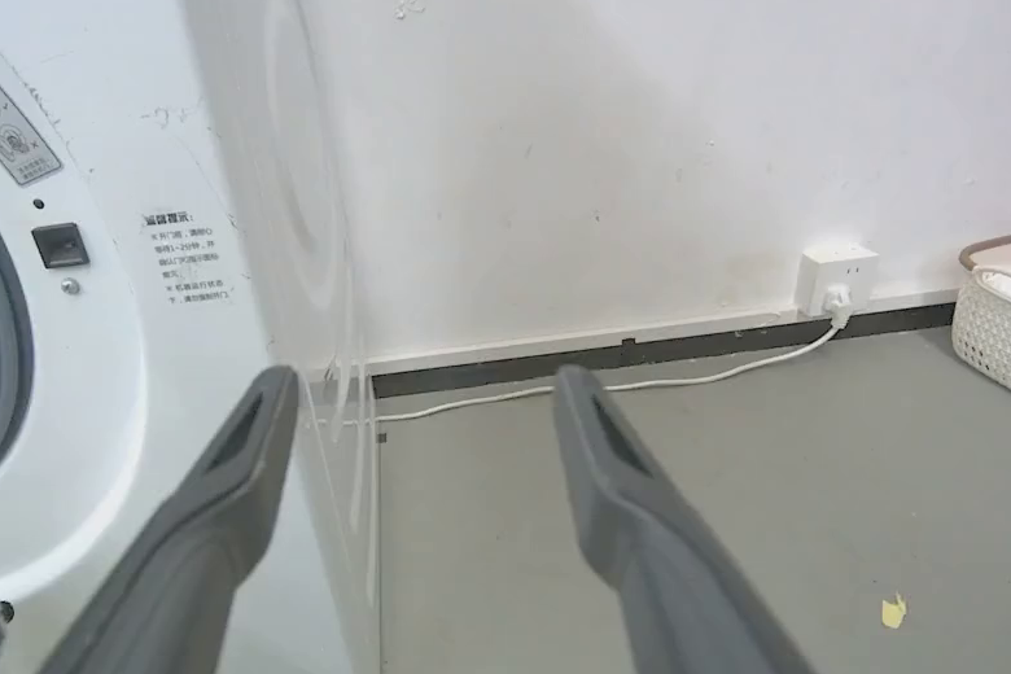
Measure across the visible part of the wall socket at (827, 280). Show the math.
Real size ≈ 11.5 cm
Endpoints: (797, 280), (874, 280)
Apparent size = 874 - 797 = 77 px
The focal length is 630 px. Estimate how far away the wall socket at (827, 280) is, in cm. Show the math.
Distance = focal length × real size / apparent size = 630 × 11.5 / 77 = 94.1 cm
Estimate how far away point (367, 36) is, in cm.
81.9
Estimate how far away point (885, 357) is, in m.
1.00
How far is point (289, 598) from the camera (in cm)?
47.4
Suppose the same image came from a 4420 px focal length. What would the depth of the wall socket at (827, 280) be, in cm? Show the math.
Distance = focal length × real size / apparent size = 4420 × 11.5 / 77 = 660.1 cm
